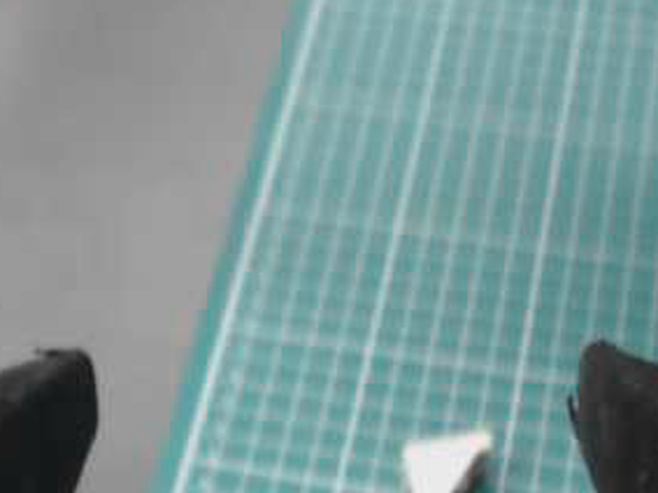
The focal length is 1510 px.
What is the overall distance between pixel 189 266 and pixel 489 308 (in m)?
0.10

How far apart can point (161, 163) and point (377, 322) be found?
3.85 inches

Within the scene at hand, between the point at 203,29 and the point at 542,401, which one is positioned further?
the point at 203,29

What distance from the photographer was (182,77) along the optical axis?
54.3cm

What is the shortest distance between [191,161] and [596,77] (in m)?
0.14

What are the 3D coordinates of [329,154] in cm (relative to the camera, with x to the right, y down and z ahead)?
(0.0, -3.2, 52.4)

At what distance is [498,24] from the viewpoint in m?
0.55

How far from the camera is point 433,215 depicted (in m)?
0.51

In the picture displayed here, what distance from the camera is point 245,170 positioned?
1.709 ft

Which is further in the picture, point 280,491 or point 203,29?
point 203,29

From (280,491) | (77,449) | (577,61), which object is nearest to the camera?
(77,449)

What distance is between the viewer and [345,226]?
508mm

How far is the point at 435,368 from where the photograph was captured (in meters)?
0.48

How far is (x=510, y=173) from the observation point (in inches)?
20.36

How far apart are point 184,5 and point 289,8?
1.52 inches

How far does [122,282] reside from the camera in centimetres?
50.0

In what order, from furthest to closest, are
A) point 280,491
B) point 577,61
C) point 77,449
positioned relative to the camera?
point 577,61 → point 280,491 → point 77,449

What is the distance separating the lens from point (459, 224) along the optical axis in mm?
507

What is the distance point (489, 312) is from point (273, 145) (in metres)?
0.10

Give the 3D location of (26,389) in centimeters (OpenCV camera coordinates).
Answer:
(-2.7, 1.3, 13.3)

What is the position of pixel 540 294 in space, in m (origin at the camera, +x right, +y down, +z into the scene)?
(0.069, 0.016, 0.492)

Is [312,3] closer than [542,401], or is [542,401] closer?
[542,401]

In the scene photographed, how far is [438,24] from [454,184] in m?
0.07
